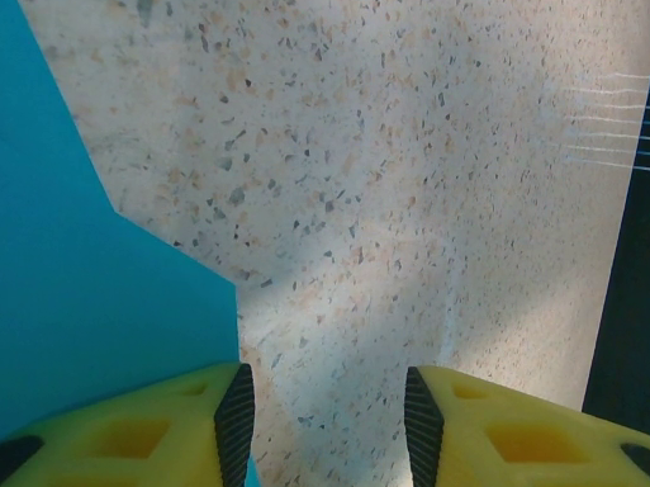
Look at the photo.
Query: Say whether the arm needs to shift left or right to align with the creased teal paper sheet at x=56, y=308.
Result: left
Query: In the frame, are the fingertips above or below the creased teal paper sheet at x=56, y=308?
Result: below
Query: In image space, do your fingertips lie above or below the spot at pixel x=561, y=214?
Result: below
